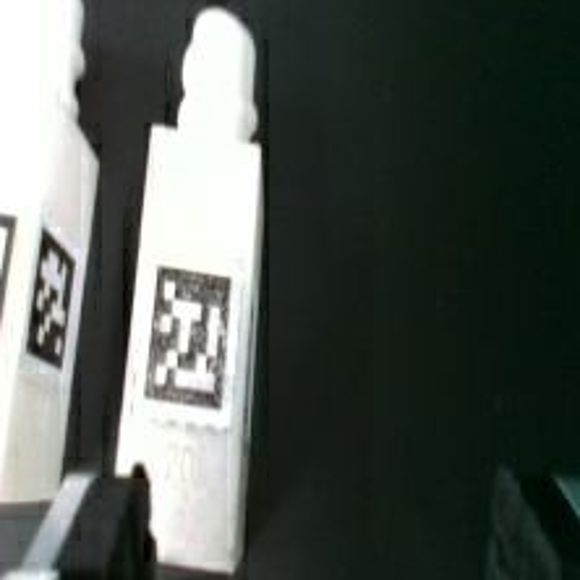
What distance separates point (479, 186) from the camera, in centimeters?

14.7 centimeters

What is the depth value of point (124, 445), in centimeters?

10.3 centimeters

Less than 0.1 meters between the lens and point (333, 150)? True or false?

false

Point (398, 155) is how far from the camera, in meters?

0.147 meters

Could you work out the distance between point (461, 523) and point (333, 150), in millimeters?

81 millimeters

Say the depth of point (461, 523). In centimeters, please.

13.1 centimeters

